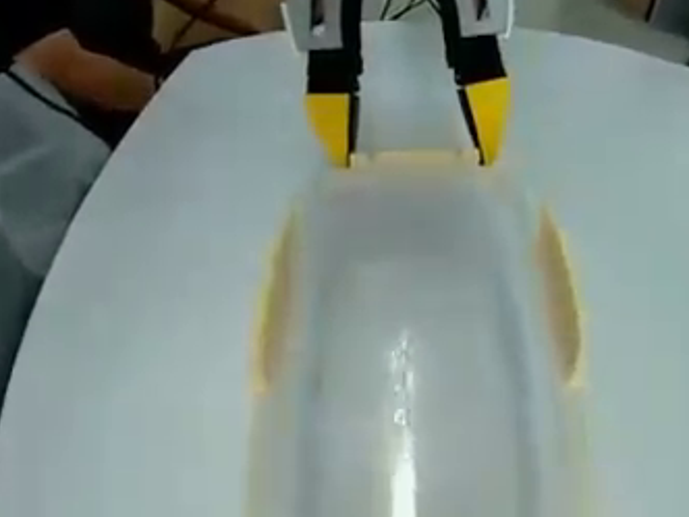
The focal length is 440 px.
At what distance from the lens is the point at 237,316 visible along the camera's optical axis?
24.9 cm

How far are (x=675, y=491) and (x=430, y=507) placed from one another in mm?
130

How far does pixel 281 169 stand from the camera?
339 millimetres

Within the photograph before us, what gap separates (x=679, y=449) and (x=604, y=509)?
0.195 feet

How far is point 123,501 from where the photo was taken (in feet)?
0.597

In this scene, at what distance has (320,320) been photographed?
23.5 centimetres

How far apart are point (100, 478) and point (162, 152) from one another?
0.298 meters

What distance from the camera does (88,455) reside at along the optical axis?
201mm

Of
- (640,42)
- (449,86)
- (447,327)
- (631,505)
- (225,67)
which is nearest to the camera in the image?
(631,505)

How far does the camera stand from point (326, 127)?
206 mm

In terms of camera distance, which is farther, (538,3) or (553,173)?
(538,3)

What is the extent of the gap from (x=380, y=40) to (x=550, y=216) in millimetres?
369

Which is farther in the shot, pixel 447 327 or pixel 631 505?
pixel 447 327

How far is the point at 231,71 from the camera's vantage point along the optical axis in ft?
1.651

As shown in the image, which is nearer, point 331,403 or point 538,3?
point 331,403

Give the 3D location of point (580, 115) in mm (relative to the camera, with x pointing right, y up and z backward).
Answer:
(221, 156, -374)

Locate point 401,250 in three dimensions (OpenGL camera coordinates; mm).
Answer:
(34, 5, -263)

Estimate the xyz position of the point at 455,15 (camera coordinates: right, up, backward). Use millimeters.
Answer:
(44, 115, -175)

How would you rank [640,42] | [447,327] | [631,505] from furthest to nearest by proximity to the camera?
1. [640,42]
2. [447,327]
3. [631,505]

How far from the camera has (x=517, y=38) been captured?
526 mm

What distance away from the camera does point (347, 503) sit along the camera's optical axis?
0.172m

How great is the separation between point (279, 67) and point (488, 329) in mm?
413

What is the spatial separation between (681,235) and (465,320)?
0.201m
